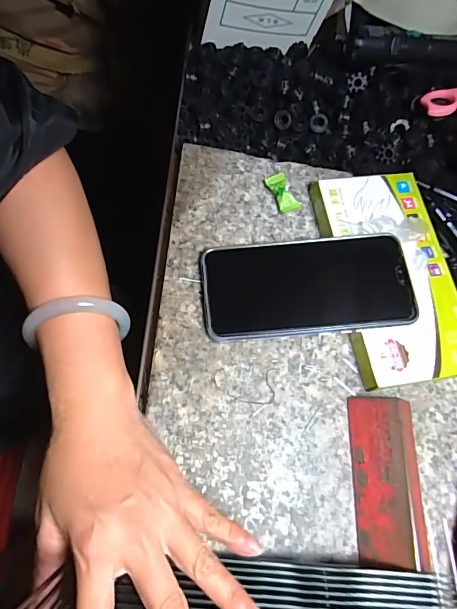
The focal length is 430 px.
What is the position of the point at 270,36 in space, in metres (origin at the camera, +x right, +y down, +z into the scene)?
(0.042, -0.272, 0.420)

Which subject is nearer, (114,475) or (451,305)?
(114,475)

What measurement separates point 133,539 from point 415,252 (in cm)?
29.0

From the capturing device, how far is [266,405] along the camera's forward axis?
32.7 centimetres

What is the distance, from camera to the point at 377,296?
338 mm

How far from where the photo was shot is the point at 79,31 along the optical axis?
1004 millimetres

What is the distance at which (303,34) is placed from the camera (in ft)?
1.393

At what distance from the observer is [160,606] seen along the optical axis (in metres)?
0.237

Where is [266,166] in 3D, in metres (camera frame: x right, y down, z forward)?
(0.034, -0.128, 0.392)

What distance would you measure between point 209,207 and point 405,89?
0.766 feet

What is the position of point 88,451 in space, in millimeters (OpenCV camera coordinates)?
(-81, 83, 248)

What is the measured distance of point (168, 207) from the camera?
38.1 centimetres

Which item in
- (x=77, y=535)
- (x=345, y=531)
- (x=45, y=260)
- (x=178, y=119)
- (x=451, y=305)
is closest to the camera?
(x=77, y=535)

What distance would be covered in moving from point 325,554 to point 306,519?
23 millimetres

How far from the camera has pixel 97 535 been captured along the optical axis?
234 mm

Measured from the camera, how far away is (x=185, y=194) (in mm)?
361

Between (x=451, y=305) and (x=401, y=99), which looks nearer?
(x=451, y=305)

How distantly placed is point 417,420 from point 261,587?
0.549ft

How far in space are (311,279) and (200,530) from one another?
0.620 ft

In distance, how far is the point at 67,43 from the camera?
40.99 inches

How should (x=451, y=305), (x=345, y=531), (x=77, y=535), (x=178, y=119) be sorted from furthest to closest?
(x=178, y=119) > (x=451, y=305) > (x=345, y=531) > (x=77, y=535)

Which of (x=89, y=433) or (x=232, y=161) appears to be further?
(x=232, y=161)

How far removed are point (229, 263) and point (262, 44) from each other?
0.827 feet
